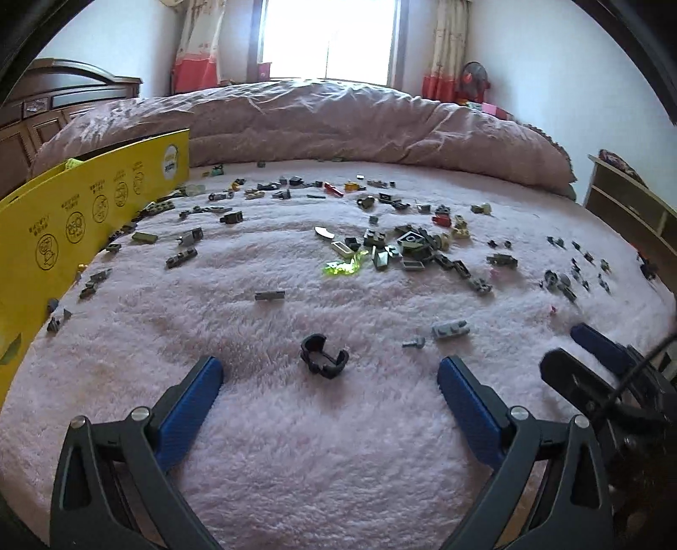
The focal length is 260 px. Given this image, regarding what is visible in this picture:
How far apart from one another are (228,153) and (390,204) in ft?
1.142

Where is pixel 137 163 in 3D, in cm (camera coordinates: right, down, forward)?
(-22.1, -13.7, 21.2)

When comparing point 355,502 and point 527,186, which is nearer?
point 355,502

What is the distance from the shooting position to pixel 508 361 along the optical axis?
11.0 cm

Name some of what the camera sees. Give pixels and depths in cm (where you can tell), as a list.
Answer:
- yellow box (84, 215)
- pink fluffy blanket (296, 444): 7.7 cm
- rolled brown quilt (338, 122): 47.5 cm
- shelf (635, 207)
- light grey plate (450, 328): 12.4 cm

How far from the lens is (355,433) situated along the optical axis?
0.083 metres

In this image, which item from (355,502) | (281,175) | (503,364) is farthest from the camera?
(281,175)

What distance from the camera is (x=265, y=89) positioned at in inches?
20.62

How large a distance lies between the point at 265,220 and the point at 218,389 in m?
0.149

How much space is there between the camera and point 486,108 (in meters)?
1.574

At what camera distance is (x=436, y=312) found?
0.448 ft

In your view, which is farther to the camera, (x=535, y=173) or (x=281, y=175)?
(x=535, y=173)

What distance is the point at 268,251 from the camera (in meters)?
0.168

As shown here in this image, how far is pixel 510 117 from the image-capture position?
150.6 centimetres

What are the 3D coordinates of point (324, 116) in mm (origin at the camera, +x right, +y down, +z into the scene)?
(-15, -352, 469)

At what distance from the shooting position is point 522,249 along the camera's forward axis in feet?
0.694

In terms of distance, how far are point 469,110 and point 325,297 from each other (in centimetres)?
79.8

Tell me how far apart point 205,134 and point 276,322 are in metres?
0.518
